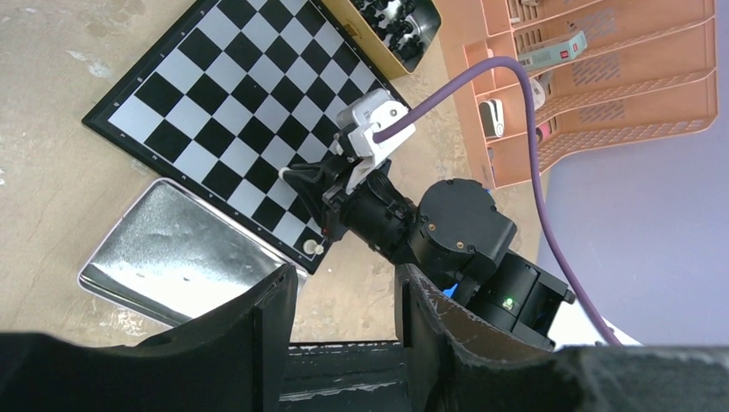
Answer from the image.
Projected onto the approach axis, the distance from the fingertips to the checkered black-and-white board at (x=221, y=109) comes to 10 inches.
